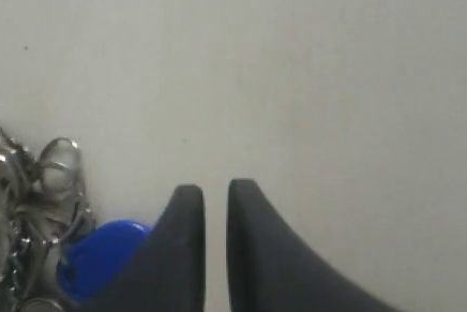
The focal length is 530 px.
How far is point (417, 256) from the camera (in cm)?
13.8
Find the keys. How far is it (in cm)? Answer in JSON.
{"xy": [11, 221], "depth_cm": 18.1}
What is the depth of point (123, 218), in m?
0.172
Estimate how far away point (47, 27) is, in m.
0.193
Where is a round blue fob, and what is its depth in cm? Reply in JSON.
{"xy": [96, 256], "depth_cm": 17.0}
